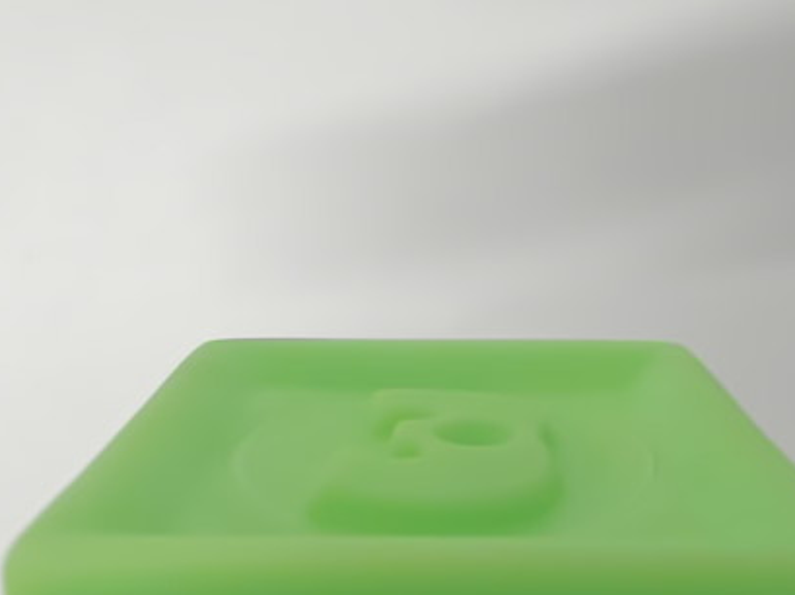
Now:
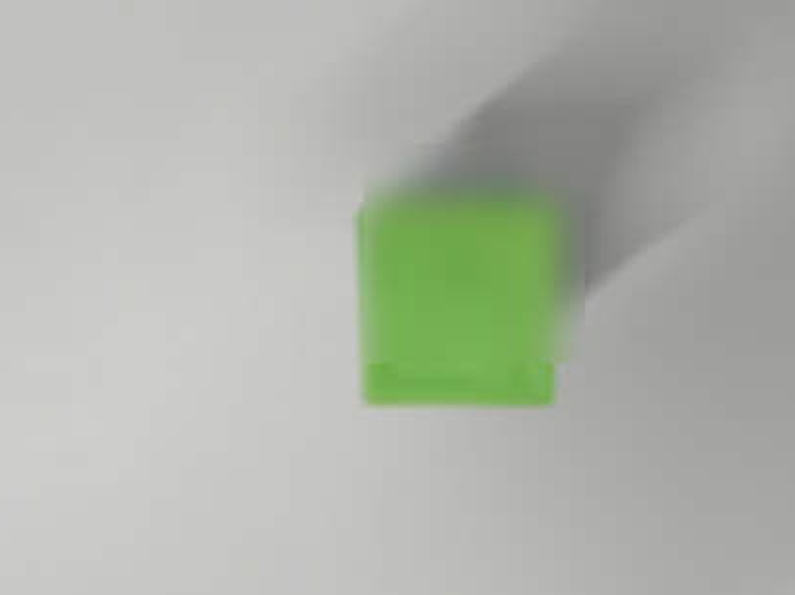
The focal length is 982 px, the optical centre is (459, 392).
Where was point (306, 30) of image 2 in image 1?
[312, 233]
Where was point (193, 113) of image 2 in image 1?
[145, 271]
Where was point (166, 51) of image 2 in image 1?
[138, 193]
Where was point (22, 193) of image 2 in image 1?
out of view
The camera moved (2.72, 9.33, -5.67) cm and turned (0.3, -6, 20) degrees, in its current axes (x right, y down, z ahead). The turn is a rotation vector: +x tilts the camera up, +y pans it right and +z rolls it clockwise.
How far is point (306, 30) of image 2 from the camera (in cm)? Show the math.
In image 1: (312, 233)
Lens distortion: small
With the camera's turn undone = (312, 233) rotated by (-0.3, 6, -20) degrees = (370, 282)
Disparity in y = 282 - 30 = 252 px
Pixels from centre = 282 - 392 = -110 px
Depth = (focal length * move down - pixels from centre * move ahead) / disparity = (982 * 9.33 - (-110) * (-5.67)) / 252 = (9162.06 - 623.7) / 252 = 8538.36 / 252 = 33.9 cm
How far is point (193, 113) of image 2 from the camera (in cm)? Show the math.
In image 1: (145, 271)
Lens distortion: small
With the camera's turn undone = (145, 271) rotated by (-0.3, 6, -20) degrees = (233, 373)
Disparity in y = 373 - 113 = 260 px
Pixels from centre = 373 - 392 = -19 px
Depth = (focal length * move down - pixels from centre * move ahead) / disparity = (982 * 9.33 - (-19) * (-5.67)) / 260 = (9162.06 - 107.73) / 260 = 9054.33 / 260 = 34.8 cm
